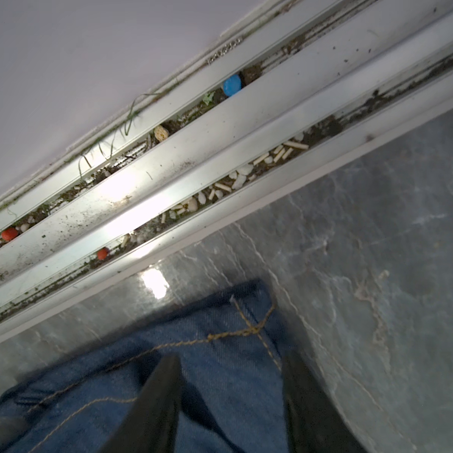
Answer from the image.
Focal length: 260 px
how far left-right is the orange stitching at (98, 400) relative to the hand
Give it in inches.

Should be 2.6 in to the left.

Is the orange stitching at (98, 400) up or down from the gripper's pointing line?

The gripper should go down.

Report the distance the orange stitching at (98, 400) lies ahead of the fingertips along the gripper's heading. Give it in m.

Approx. 0.021 m.

